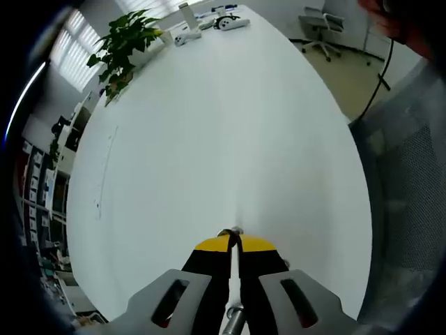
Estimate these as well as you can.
the surface at (277, 143) depth value - 0.203 m
the white table near (209, 126) depth (from camera) - 0.244 m
depth of the surface at (355, 187) - 0.154 m
sensor-to-surface at (285, 232) distance - 0.164 m
foreground pick, the surface at (172, 67) vs the surface at (251, 219) - the surface at (251, 219)
nearer to lens (the surface at (161, 218) / the surface at (125, 95)) - the surface at (161, 218)
